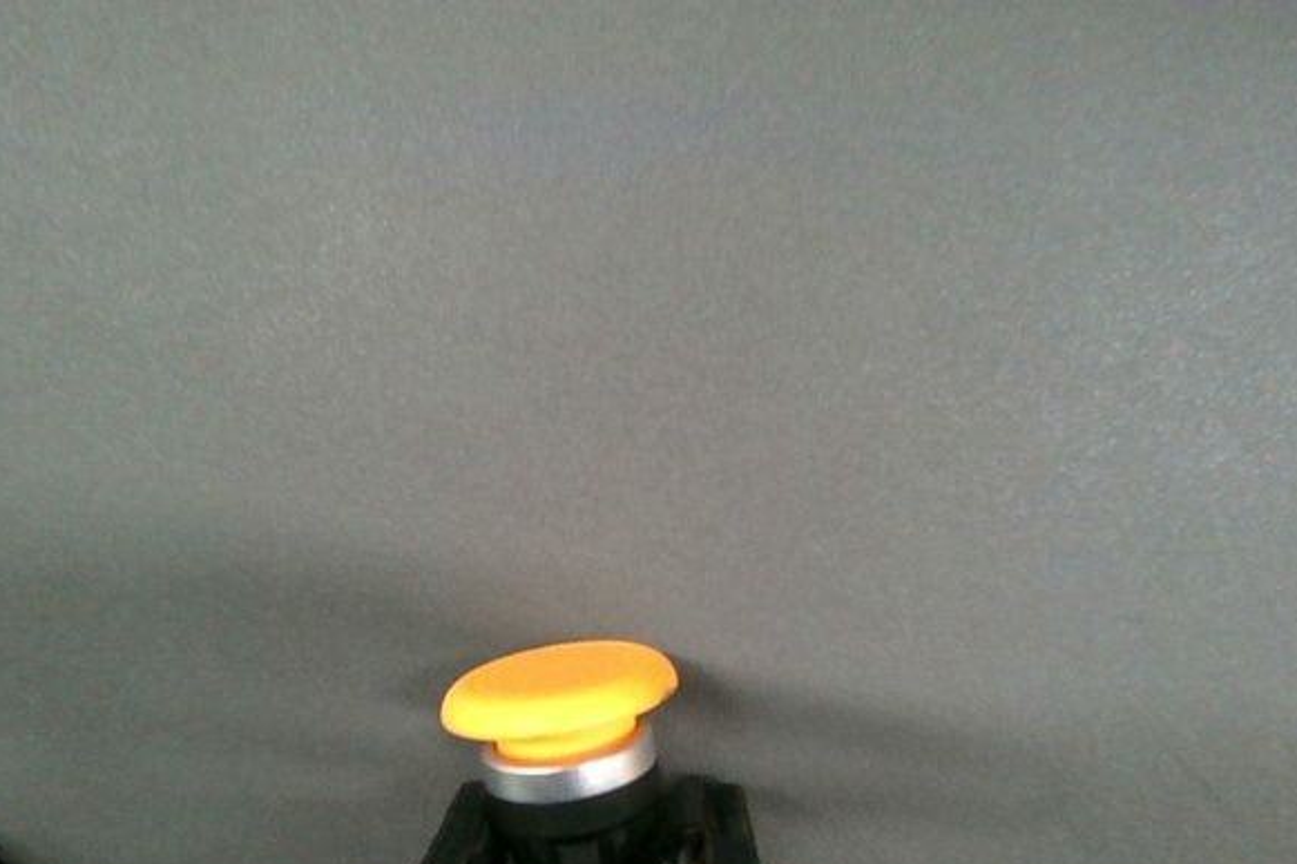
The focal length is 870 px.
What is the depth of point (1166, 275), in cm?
15.8
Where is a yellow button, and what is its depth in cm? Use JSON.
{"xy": [556, 704], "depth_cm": 14.1}
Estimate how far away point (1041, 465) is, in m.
0.160
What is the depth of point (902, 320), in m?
0.159
